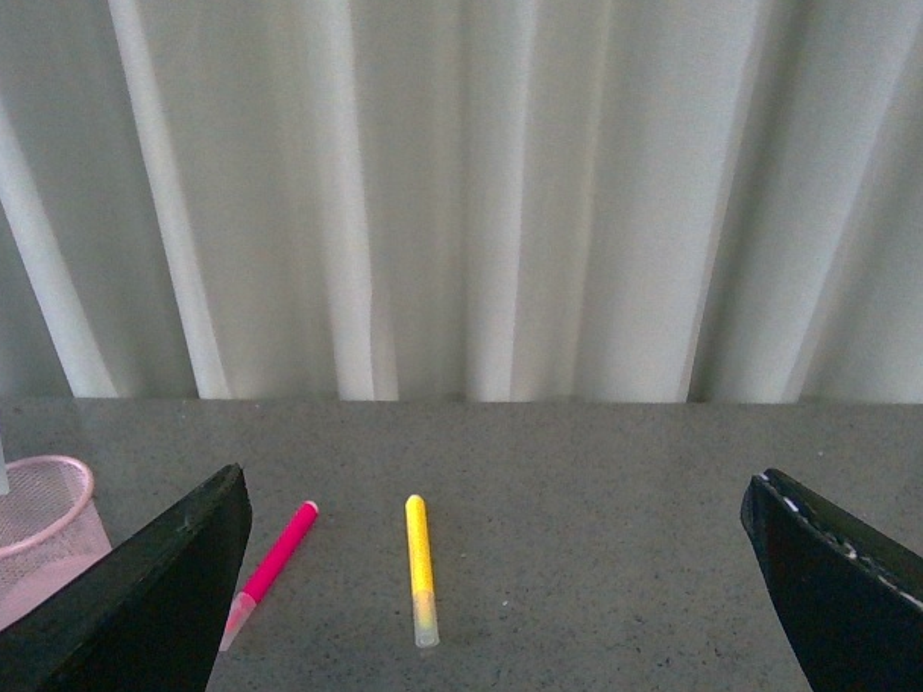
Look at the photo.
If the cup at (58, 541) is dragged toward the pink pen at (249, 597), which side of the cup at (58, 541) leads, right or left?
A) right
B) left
A)
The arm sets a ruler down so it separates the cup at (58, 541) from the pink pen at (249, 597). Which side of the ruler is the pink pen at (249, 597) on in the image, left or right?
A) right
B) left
A)
